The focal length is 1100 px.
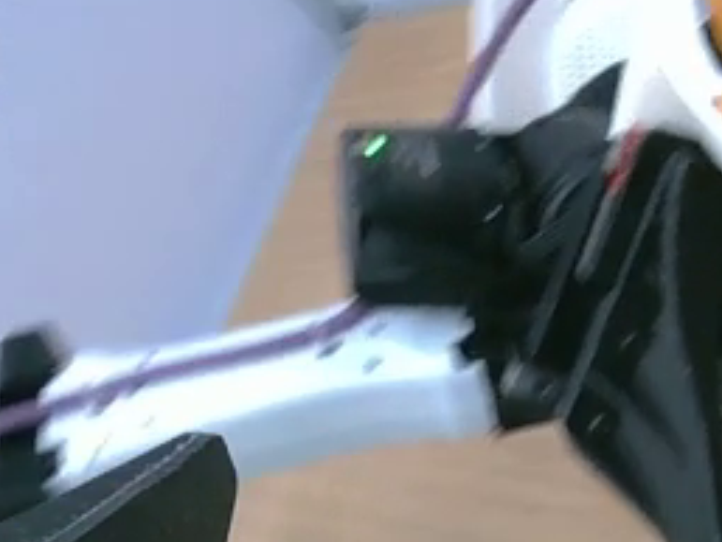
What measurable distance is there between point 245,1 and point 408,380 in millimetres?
835

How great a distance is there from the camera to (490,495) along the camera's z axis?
0.776 meters

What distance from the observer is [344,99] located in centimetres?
117.4

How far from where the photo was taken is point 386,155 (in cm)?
39.6

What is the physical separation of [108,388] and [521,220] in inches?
7.46

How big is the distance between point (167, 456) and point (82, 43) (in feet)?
3.259

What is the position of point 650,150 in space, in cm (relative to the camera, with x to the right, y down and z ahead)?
(8.4, -3.5, 31.4)

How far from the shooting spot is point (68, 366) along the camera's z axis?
1.631 ft

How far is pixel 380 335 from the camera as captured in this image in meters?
0.457

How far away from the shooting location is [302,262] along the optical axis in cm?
106.9

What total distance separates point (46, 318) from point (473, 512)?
18.45 inches

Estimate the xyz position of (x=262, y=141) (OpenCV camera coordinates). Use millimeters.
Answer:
(-99, -136, 1220)

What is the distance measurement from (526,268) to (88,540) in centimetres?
30.2

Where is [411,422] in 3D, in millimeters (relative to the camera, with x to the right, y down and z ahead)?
(22, 63, 458)

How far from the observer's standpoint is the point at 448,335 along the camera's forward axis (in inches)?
17.59

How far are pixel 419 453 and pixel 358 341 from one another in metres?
0.403

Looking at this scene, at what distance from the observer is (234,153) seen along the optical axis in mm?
1194

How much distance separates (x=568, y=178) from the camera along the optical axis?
15.13 inches
